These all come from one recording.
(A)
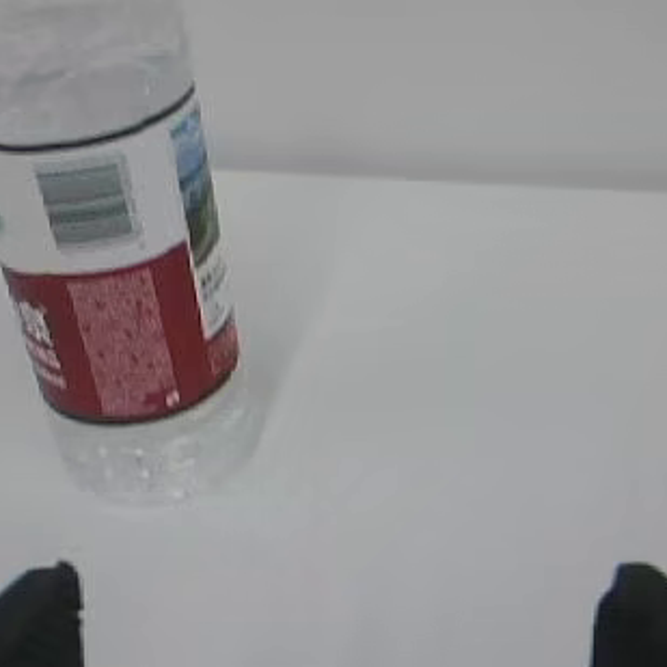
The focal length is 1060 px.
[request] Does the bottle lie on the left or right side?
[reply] Left
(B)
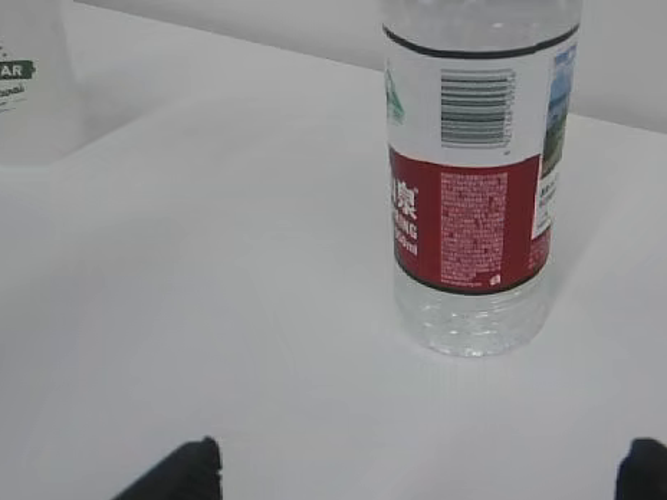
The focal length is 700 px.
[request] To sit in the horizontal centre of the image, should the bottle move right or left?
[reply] Left
